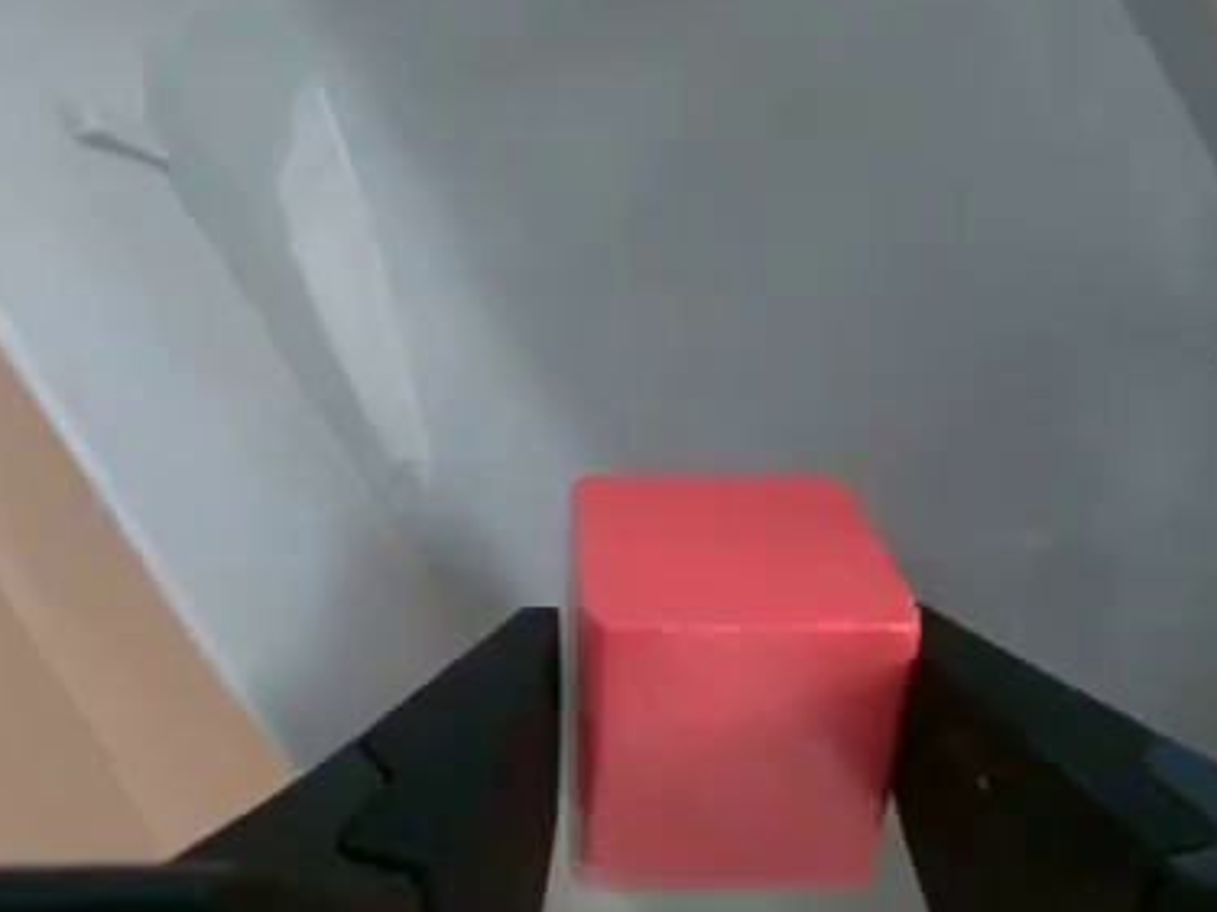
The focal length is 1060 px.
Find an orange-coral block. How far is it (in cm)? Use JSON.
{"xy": [741, 676], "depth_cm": 9.1}
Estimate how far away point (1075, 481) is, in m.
0.16
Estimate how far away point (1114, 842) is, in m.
0.06
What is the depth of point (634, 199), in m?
0.15
